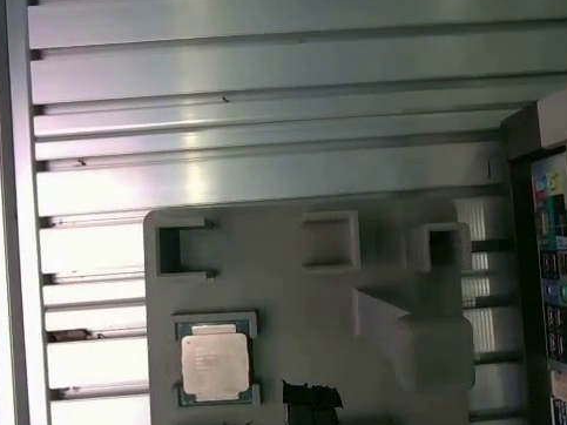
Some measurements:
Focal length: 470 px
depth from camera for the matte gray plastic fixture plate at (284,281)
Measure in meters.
Approximately 0.317 m.

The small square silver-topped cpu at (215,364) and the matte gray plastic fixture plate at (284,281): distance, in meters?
My estimate is 0.071 m.

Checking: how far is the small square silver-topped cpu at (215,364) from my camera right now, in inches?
Close to 11.7 in.

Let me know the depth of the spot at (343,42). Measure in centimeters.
Estimated at 33.8 cm.

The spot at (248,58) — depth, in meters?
Roughly 0.335 m from the viewpoint.

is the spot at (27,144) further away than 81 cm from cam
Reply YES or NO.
NO

